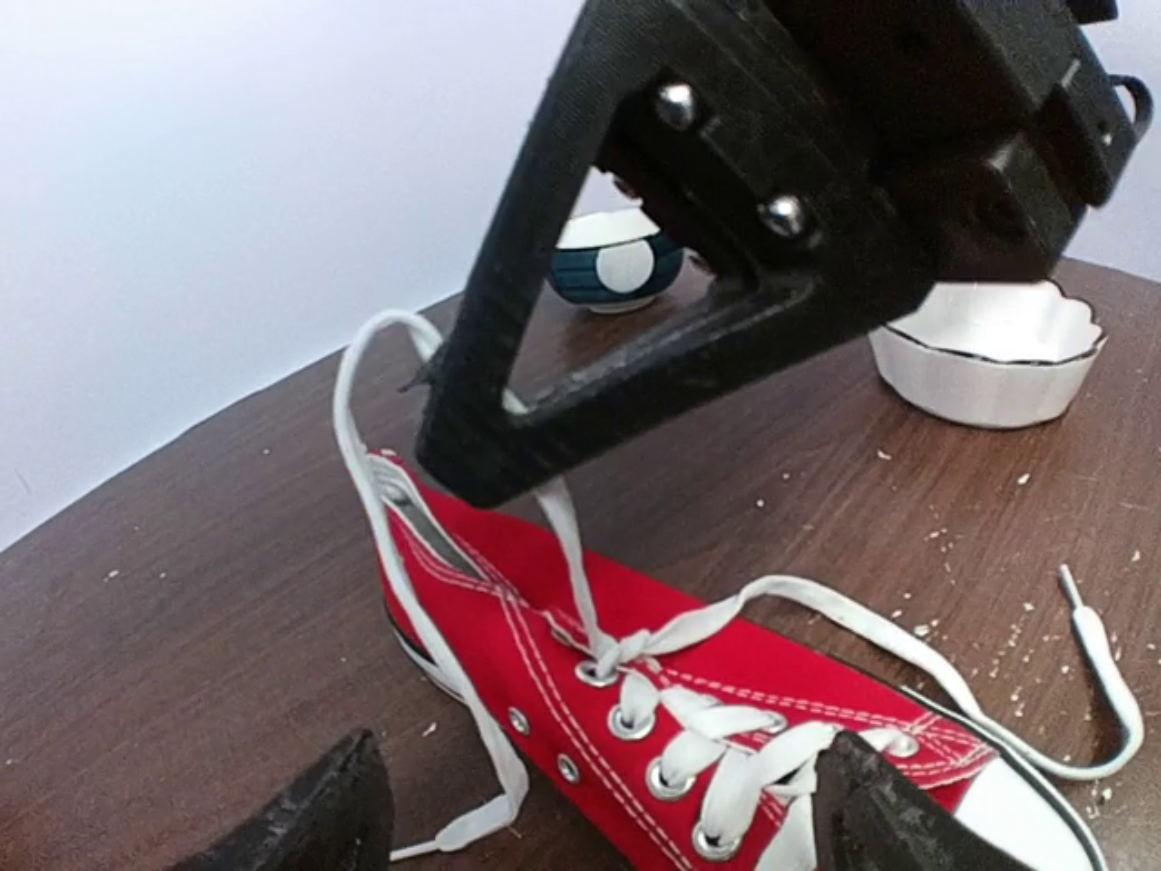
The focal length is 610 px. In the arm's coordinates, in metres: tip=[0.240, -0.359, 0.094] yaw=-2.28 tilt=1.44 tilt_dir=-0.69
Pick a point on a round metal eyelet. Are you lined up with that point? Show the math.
Round metal eyelet: pixel (663, 790)
Where the gripper would land if lowered straight down: (622, 833)
Offset right in the image ≈ 0.009 m
Offset up in the image ≈ 0.006 m
Image right, in the arm's axes = (cos(yaw), sin(yaw)) = (cos(-2.28), sin(-2.28)) = (-0.651, -0.759)
Image up, in the arm's axes = (-sin(yaw), cos(yaw)) = (0.759, -0.651)
Move = offset right × image right + offset up × image up = 0.009 × (-0.651, -0.759) + 0.006 × (0.759, -0.651) = (-0.001, -0.011) m
New position = tip + move = (0.240, -0.359) + (-0.001, -0.011) = (0.239, -0.370) m
Length of the move = √((-0.001)² + (-0.011)²) = 0.011 m
Lined up (within 0.02 m)? 0.011 < 0.02, so yes
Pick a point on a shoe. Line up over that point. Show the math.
Shoe: pixel (682, 721)
Where the gripper would land if lowered straight down: (622, 833)
Offset right in the image ≈ 0.015 m
Offset up in the image ≈ 0.023 m
Image right, in the arm's axes = (cos(yaw), sin(yaw)) = (cos(-2.28), sin(-2.28)) = (-0.651, -0.759)
Image up, in the arm's axes = (-sin(yaw), cos(yaw)) = (0.759, -0.651)
Move = offset right × image right + offset up × image up = 0.015 × (-0.651, -0.759) + 0.023 × (0.759, -0.651) = (0.008, -0.026) m
New position = tip + move = (0.240, -0.359) + (0.008, -0.026) = (0.248, -0.385) m
Length of the move = √(0.008² + (-0.026)²) = 0.027 m
Lined up to begin with (within 0.02 m)? 0.027 ≥ 0.02, so no
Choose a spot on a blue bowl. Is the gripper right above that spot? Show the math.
Blue bowl: pixel (614, 262)
Where the gripper would land if lowered straight down: (622, 833)
Offset right in the image ≈ 0.005 m
Offset up in the image ≈ 0.364 m
Image right, in the arm's axes = (cos(yaw), sin(yaw)) = (cos(-2.28), sin(-2.28)) = (-0.651, -0.759)
Image up, in the arm's axes = (-sin(yaw), cos(yaw)) = (0.759, -0.651)
Move = offset right × image right + offset up × image up = 0.005 × (-0.651, -0.759) + 0.364 × (0.759, -0.651) = (0.273, -0.241) m
New position = tip + move = (0.240, -0.359) + (0.273, -0.241) = (0.513, -0.600) m
Length of the move = √(0.273² + (-0.241)²) = 0.364 m
Lined up (within 0.02 m)? 0.364 ≥ 0.02, so no
